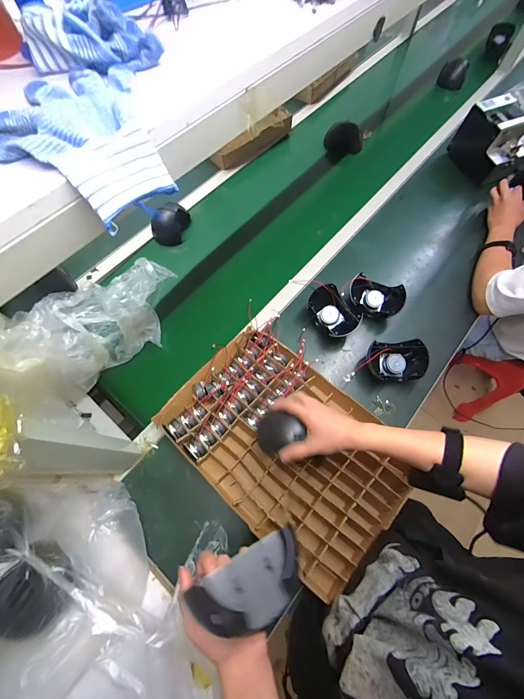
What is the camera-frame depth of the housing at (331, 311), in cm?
71.7
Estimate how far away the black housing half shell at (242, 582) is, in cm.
30.6
